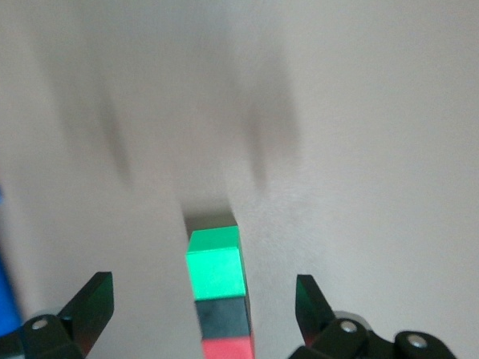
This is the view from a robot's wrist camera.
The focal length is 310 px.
to reach the green cube located at (216, 273) the gripper should move how much each direction in its frame
Use millimetres. Roughly is fine. Answer: right by 6, up by 9, forward by 5
